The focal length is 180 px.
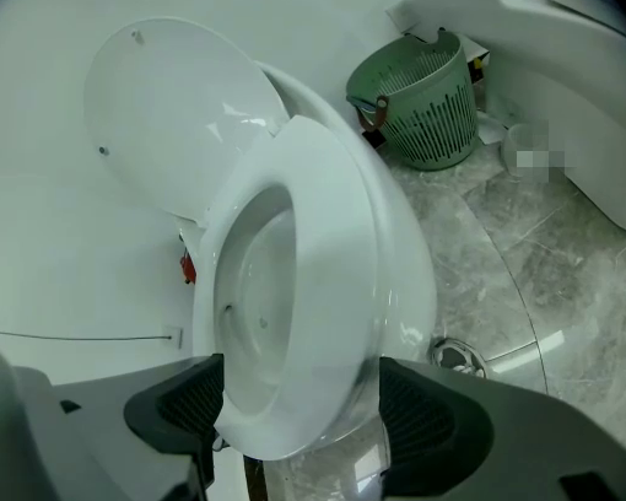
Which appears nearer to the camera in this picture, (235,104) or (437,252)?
(235,104)

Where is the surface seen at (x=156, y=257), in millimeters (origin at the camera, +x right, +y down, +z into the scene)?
(-731, 18, 699)

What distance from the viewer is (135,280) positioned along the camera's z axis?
57.9cm

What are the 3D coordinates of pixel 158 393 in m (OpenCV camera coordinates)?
(-0.044, 0.041, 0.033)

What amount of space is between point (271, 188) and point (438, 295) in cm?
46.1

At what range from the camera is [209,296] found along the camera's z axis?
1.001 ft

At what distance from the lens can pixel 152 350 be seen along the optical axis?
503mm

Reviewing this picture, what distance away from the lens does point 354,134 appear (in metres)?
0.186

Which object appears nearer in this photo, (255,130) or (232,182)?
(255,130)

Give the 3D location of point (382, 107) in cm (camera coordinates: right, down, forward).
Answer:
(15.9, -32.0, 35.6)

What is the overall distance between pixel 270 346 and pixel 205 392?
0.288 meters

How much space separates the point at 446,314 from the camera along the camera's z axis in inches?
15.58

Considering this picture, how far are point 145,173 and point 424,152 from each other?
71.0 cm

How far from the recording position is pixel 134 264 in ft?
1.972

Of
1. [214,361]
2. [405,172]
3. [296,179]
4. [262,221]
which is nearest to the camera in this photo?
[214,361]

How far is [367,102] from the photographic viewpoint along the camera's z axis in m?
0.416

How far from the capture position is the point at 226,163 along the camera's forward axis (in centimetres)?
31.6

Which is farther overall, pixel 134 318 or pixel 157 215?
pixel 157 215

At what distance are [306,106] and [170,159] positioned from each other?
0.285 m

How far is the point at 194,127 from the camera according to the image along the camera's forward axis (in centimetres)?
26.3

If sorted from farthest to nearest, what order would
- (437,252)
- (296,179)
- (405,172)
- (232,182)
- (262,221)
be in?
(405,172) → (437,252) → (262,221) → (232,182) → (296,179)

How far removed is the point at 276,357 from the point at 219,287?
17.3 centimetres

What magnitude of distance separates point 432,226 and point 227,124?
0.549 m
